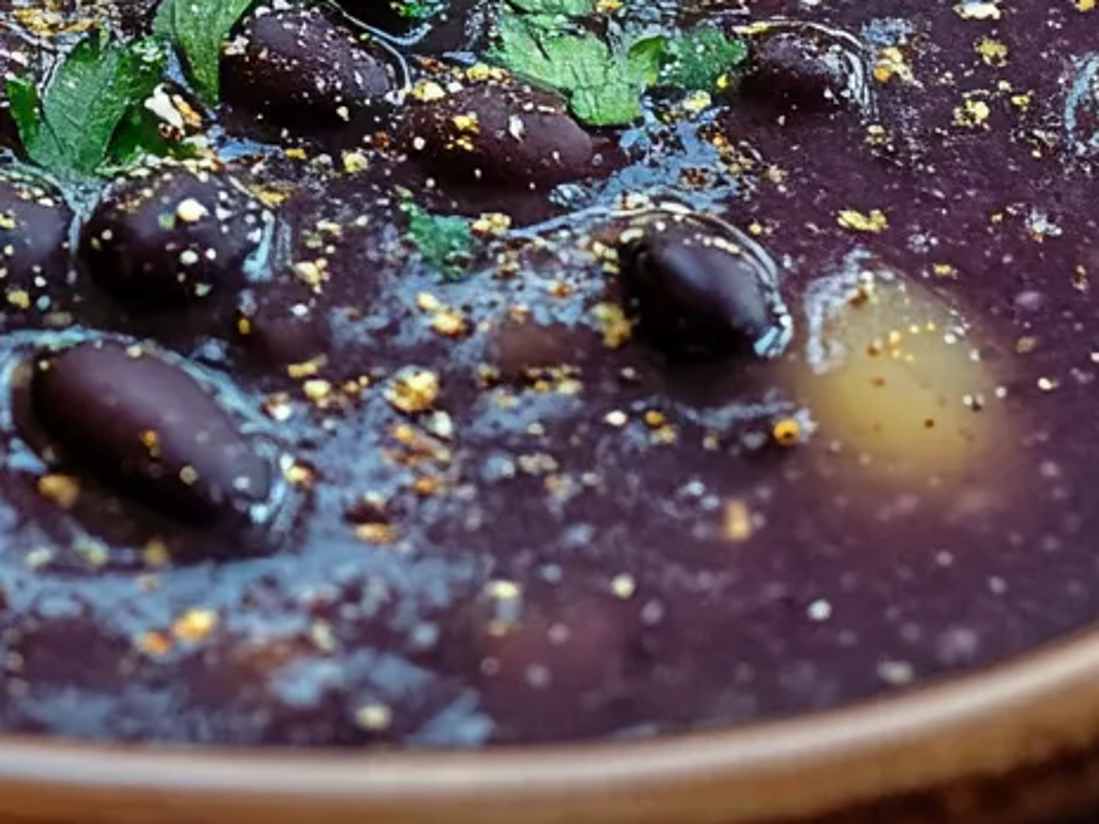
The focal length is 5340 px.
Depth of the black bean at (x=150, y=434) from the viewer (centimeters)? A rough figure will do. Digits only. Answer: 25
